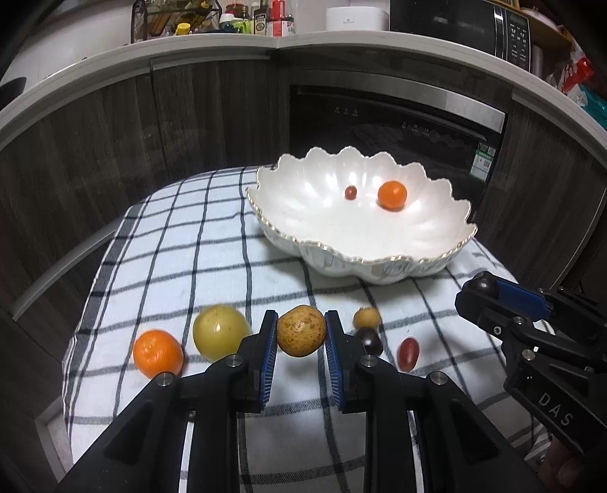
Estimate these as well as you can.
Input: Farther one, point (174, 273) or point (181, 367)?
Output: point (174, 273)
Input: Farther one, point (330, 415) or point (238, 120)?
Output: point (238, 120)
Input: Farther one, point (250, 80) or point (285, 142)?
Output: point (285, 142)
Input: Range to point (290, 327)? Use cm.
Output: 10.5
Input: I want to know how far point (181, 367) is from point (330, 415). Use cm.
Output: 12.5
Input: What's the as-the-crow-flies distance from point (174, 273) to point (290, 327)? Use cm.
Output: 20.0
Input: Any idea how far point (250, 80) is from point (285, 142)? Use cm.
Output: 25.6
